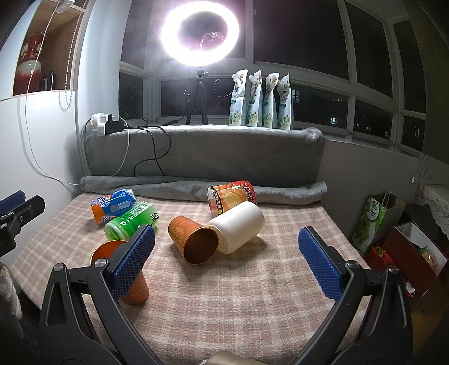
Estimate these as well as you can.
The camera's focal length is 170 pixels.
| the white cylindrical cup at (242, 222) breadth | 6.7 cm. |
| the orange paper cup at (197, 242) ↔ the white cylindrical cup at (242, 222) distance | 9.4 cm. |
